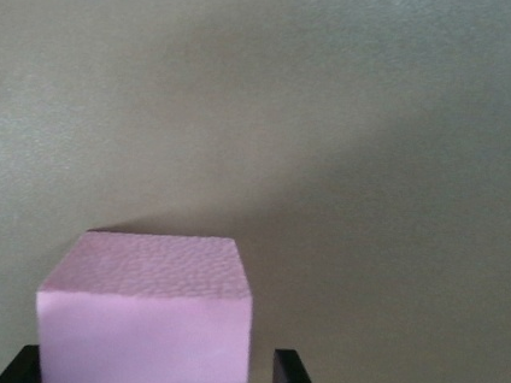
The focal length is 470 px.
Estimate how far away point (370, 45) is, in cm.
16.8
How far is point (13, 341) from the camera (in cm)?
19.8
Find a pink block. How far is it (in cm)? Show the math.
Location: (144, 314)
Opposite edges: (41, 355), (247, 362)
Apparent size = √((247 − 41)² + (362 − 355)²) = 206 px
True size ≈ 5.8 cm
Distance = focal length × true size / apparent size = 470 × 5.8 / 206 = 13.2 cm
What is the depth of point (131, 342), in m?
0.131
